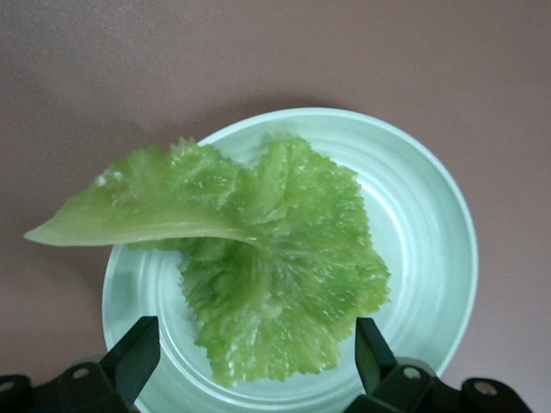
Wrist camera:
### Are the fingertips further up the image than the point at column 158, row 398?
yes

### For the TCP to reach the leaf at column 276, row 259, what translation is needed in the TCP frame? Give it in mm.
10 right, 39 up, 1 back

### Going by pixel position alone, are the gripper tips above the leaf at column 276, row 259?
no

